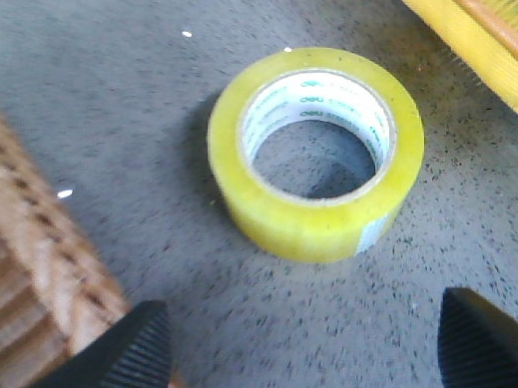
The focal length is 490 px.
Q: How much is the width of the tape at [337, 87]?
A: About 11.1 centimetres, judging by the image.
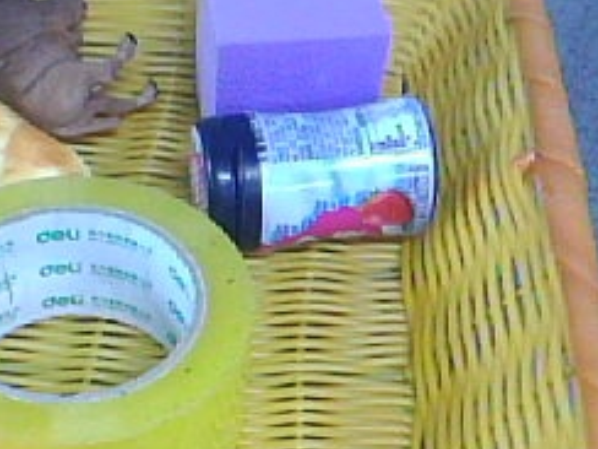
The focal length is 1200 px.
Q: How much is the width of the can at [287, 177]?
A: About 4.0 centimetres, judging by the image.
